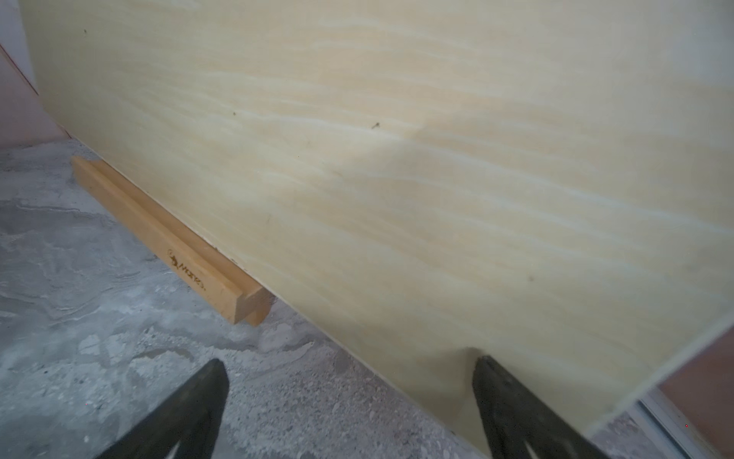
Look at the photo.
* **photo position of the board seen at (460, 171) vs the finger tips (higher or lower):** higher
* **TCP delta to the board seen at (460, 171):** 0.033 meters right, 0.067 meters up, 0.017 meters forward
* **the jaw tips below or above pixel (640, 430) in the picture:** above
